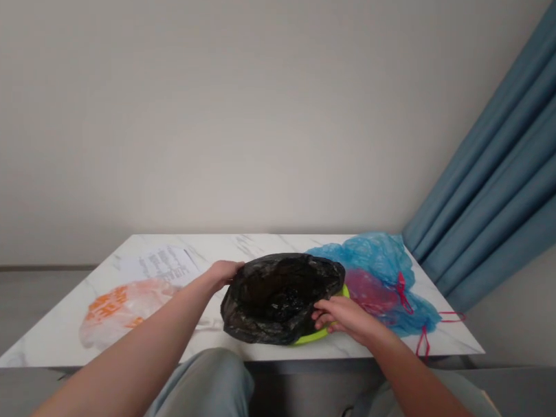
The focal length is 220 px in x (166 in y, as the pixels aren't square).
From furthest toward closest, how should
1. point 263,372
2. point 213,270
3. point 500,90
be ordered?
point 263,372
point 500,90
point 213,270

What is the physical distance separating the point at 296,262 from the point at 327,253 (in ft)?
0.837

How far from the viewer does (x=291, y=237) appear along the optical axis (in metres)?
0.988

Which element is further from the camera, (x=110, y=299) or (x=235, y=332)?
(x=110, y=299)

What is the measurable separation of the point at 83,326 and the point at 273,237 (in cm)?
66.7

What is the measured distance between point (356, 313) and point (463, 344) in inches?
20.07

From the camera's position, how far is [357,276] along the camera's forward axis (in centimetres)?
61.8

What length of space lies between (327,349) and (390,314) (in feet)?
0.688

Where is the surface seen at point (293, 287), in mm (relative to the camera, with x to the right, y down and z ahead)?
(47, 318, 621)

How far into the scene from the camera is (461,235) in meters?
0.617

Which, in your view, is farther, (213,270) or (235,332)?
(213,270)

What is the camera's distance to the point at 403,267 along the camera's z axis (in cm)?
69.5

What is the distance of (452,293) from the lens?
646 millimetres

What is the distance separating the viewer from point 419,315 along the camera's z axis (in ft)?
1.703

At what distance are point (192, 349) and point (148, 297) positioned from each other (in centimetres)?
21.5

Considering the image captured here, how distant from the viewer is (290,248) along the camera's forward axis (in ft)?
2.913

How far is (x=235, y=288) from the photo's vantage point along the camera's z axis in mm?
491

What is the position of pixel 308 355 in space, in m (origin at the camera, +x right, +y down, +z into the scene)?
(0.078, 0.508, 0.513)

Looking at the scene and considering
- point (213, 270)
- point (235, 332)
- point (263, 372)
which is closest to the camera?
point (235, 332)

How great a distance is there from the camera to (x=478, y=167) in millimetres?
553

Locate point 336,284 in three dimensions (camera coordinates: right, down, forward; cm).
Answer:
(12.9, 22.0, 44.2)

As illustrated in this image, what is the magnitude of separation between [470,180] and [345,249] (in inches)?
18.68
